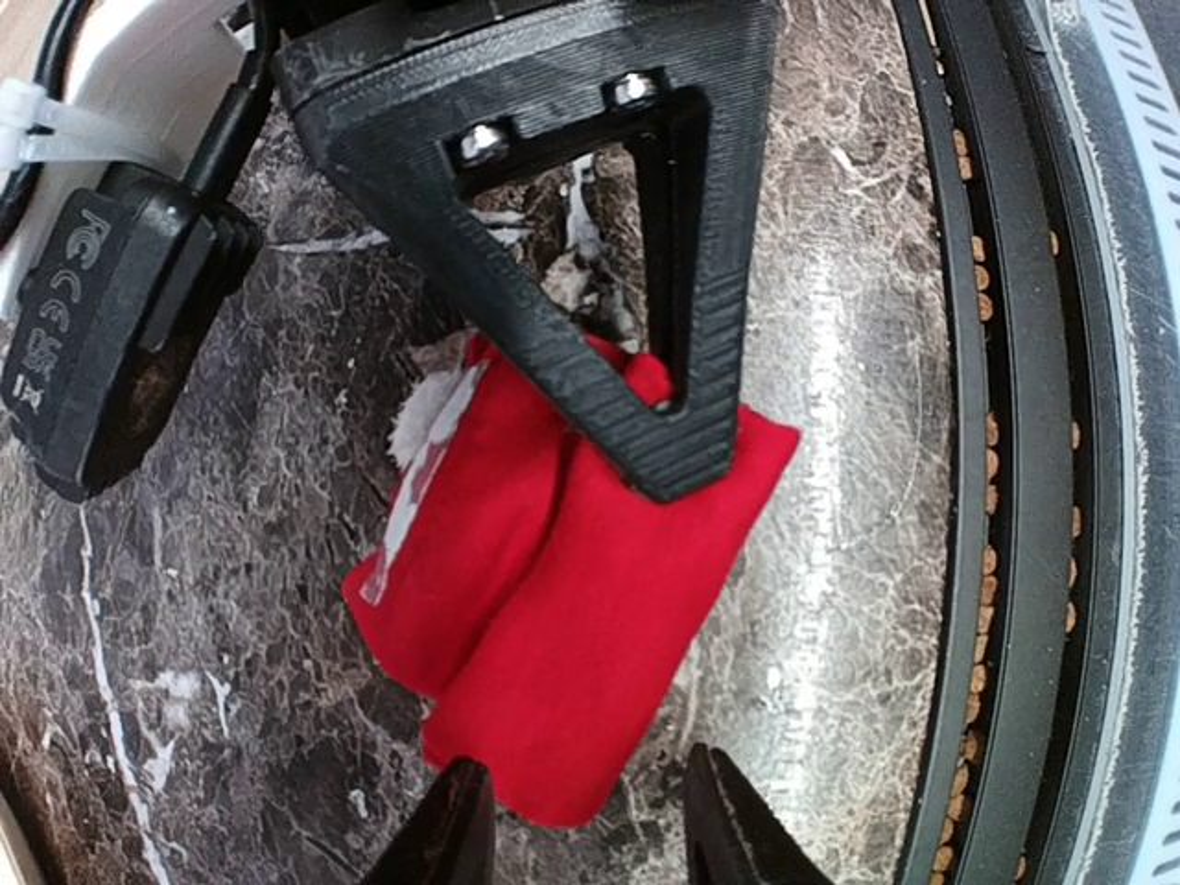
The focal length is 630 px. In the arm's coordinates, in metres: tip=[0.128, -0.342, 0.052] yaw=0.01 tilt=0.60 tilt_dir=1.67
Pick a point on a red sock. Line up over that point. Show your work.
Red sock: pixel (555, 699)
Where the gripper would land: (592, 750)
Gap right in the image ≈ -0.007 m
Gap up in the image ≈ 0.009 m
Image right, in the arm's axes = (cos(yaw), sin(yaw)) = (cos(0.01), sin(0.01)) = (1.000, 0.010)
Image up, in the arm's axes = (-sin(yaw), cos(yaw)) = (-0.010, 1.000)
Move = gap right · image right + gap up · image up = -0.007 · (1.000, 0.010) + 0.009 · (-0.010, 1.000) = (-0.007, 0.009) m
Goal = tip + move = (0.128, -0.342) + (-0.007, 0.009) = (0.121, -0.333) m
Distance to move = √((-0.007)² + 0.009²) = 0.011 m
Lined up before moving (within 0.02 m)? 0.011 < 0.02, so yes
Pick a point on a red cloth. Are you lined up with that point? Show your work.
Red cloth: pixel (550, 594)
Where the gripper would land: (592, 750)
Gap right in the image ≈ -0.007 m
Gap up in the image ≈ 0.028 m
Image right, in the arm's axes = (cos(yaw), sin(yaw)) = (cos(0.01), sin(0.01)) = (1.000, 0.010)
Image up, in the arm's axes = (-sin(yaw), cos(yaw)) = (-0.010, 1.000)
Move = gap right · image right + gap up · image up = -0.007 · (1.000, 0.010) + 0.028 · (-0.010, 1.000) = (-0.007, 0.028) m
Goal = tip + move = (0.128, -0.342) + (-0.007, 0.028) = (0.121, -0.314) m
Distance to move = √((-0.007)² + 0.028²) = 0.029 m
Lined up (within 0.02 m)? 0.029 ≥ 0.02, so no
